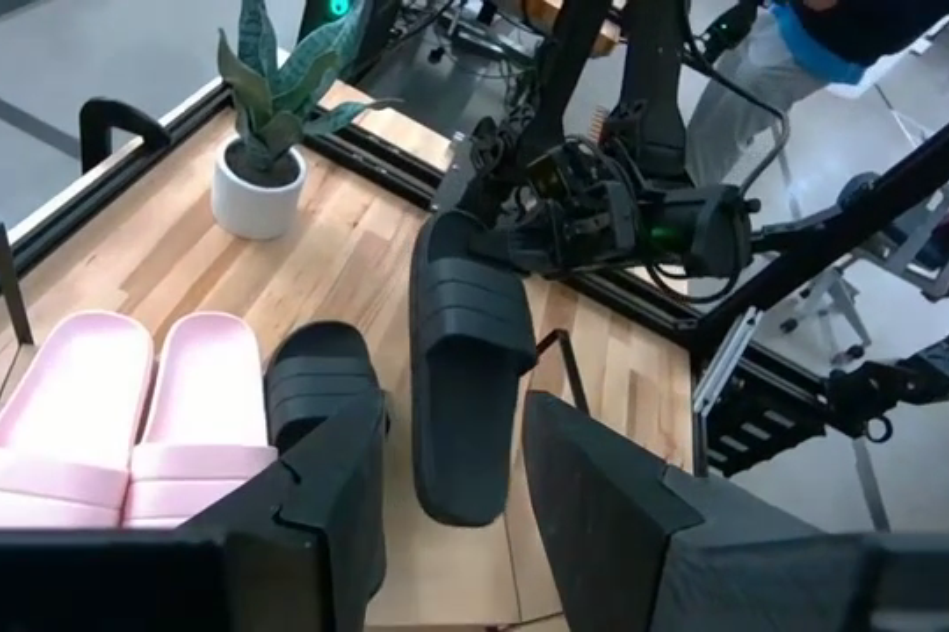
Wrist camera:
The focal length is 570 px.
Query: Tell me the gap between the fingertips and the pink slide at column 41, row 480. I need it in cm.
Result: 33.1 centimetres.
Query: Moving forward 21 centimetres along where it's aimed, does the hand stay short of the black slide at column 463, row 464?
Result: Yes.
Query: Does pointing the jaws straight at the black slide at column 463, row 464 require an upward or a downward shift in the gripper camera image?
Result: Down.
